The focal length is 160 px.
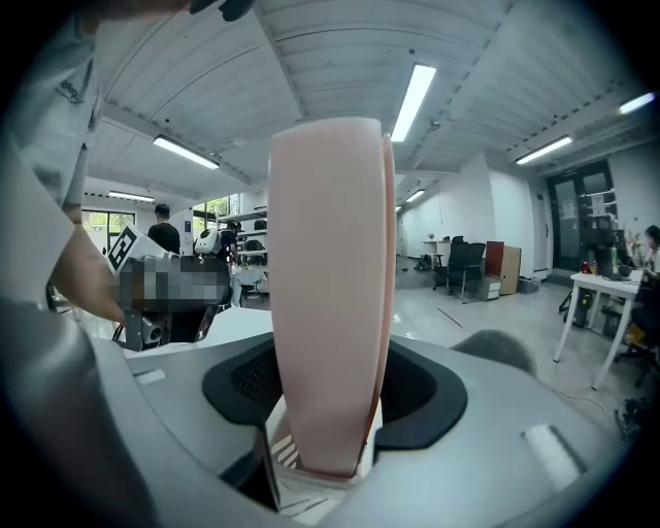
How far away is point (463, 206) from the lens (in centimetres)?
290.4

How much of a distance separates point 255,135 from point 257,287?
2.811 meters

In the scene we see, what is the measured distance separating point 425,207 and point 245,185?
544.5cm

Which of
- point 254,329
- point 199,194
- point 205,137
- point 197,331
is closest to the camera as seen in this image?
point 197,331

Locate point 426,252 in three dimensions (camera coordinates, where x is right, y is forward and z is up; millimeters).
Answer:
(3089, 4487, 136)

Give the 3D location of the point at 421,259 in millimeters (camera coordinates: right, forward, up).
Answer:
(2512, 3894, -81)

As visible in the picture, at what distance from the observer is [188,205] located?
154.92 inches

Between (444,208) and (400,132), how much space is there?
302.2 centimetres

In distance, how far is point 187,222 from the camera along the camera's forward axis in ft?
15.989

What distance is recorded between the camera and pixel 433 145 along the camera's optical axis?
6.912ft

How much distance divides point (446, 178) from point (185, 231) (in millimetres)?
9019

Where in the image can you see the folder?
(330, 290)

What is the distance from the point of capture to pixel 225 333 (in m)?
0.446

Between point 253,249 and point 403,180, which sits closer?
point 253,249

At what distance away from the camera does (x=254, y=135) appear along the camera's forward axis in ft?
6.678

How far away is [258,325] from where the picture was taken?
52.3cm

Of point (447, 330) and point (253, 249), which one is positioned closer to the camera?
point (447, 330)

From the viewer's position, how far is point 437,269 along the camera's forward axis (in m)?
3.044

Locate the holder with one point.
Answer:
[299, 489]
